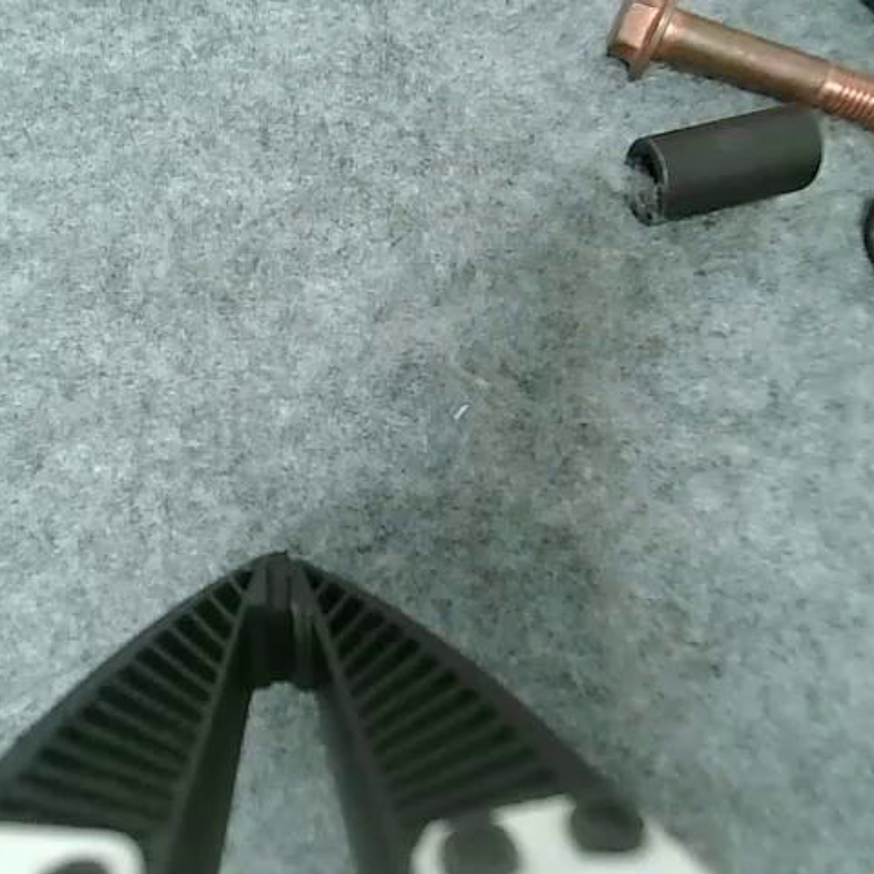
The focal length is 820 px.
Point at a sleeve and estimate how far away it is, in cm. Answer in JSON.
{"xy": [727, 161], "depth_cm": 16.5}
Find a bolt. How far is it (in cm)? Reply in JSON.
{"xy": [783, 72], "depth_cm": 17.8}
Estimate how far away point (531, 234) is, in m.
0.178
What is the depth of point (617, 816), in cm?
7.5
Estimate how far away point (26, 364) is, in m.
0.172
